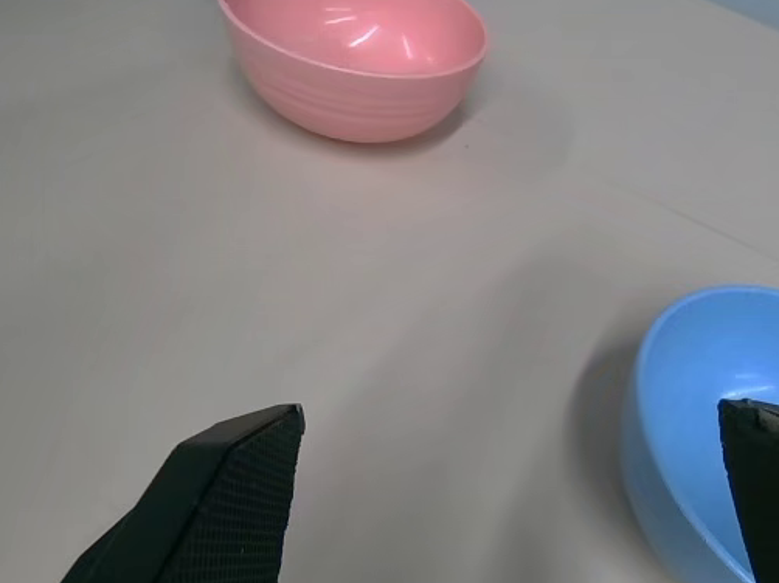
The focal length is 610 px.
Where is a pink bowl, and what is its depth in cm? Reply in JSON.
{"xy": [354, 55], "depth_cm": 35.1}
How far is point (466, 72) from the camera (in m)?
0.295
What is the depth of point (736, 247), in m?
0.343
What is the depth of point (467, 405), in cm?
23.1
